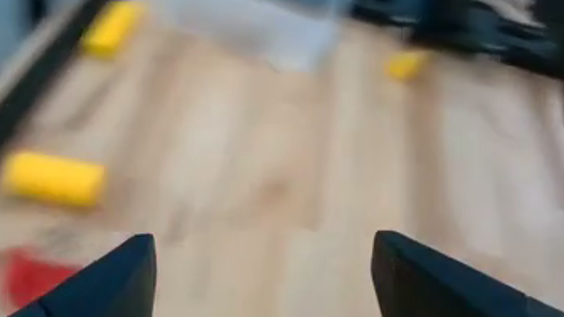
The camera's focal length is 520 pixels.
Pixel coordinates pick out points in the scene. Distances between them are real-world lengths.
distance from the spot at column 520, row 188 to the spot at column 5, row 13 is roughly 1.82 m
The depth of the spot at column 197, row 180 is 0.41 m.
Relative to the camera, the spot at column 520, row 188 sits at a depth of 0.51 m.
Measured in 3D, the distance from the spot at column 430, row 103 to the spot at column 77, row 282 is 0.52 m.
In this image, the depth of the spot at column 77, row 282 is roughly 0.08 m.
